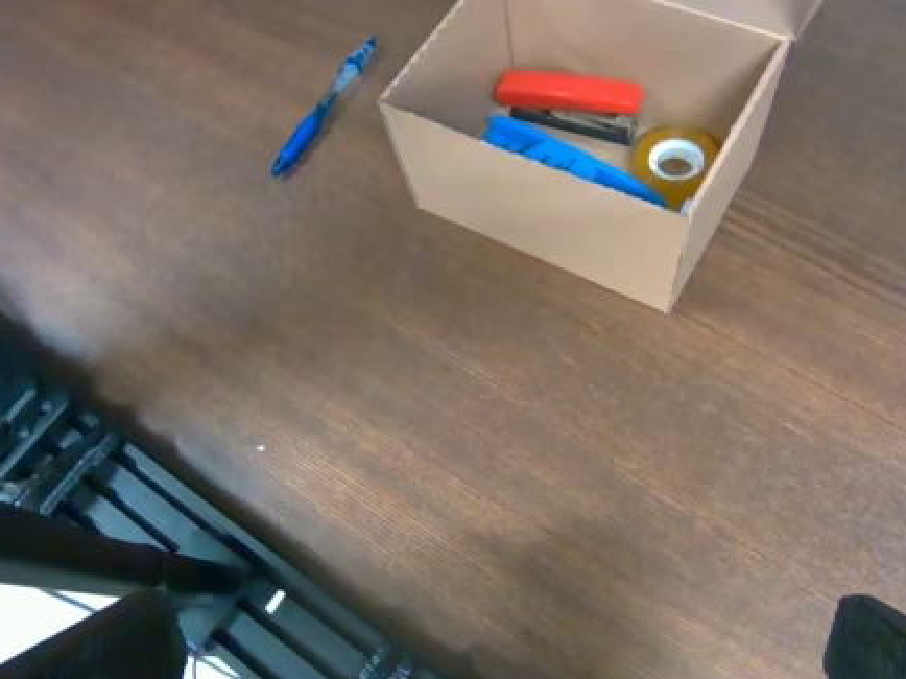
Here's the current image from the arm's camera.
- Would someone who claims the box at x=702, y=49 lies left of the image centre be mistaken?
- Yes
- The yellow tape roll would linger in the frame longest under a pan in which direction, right or left?
- Right
- In a 180-degree rotated copy of this photo, is the gripper to the left of the yellow tape roll?
- No
